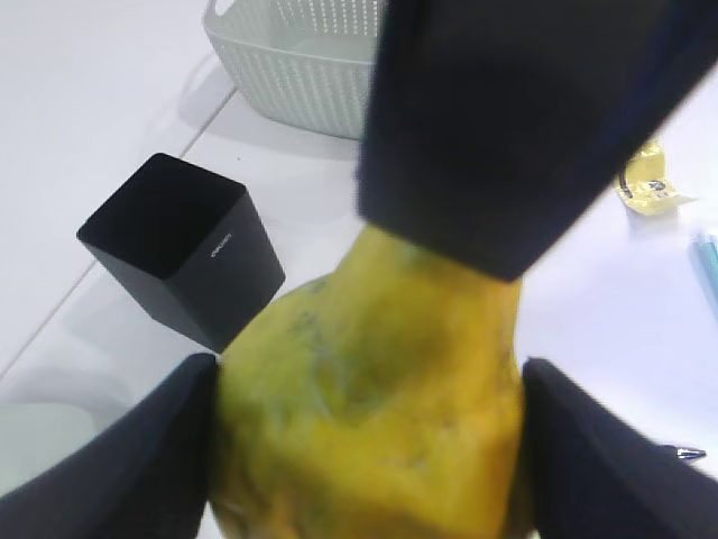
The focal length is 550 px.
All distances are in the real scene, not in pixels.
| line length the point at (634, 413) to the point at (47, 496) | 33 cm |
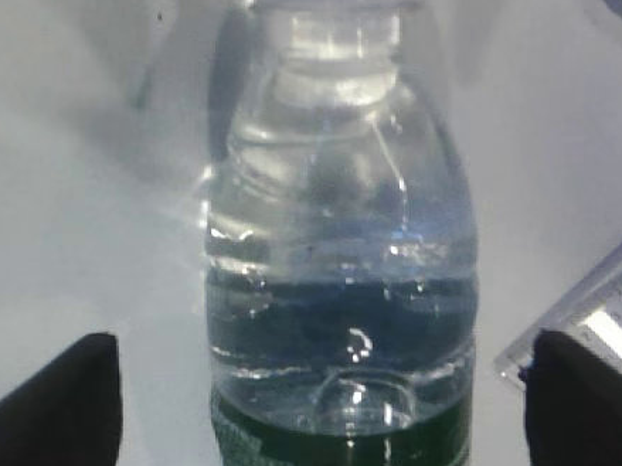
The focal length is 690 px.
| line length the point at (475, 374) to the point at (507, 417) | 2 cm |
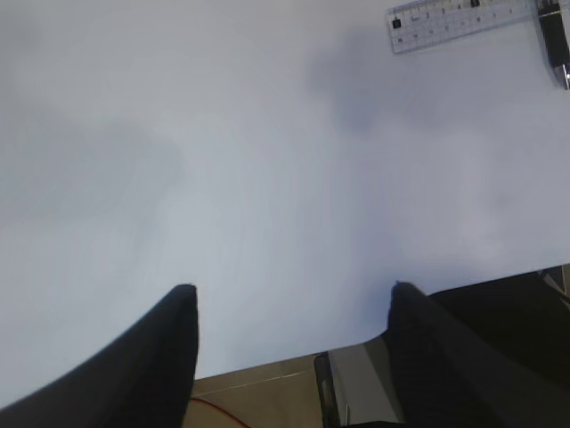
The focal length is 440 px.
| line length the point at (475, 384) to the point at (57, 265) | 30 cm |
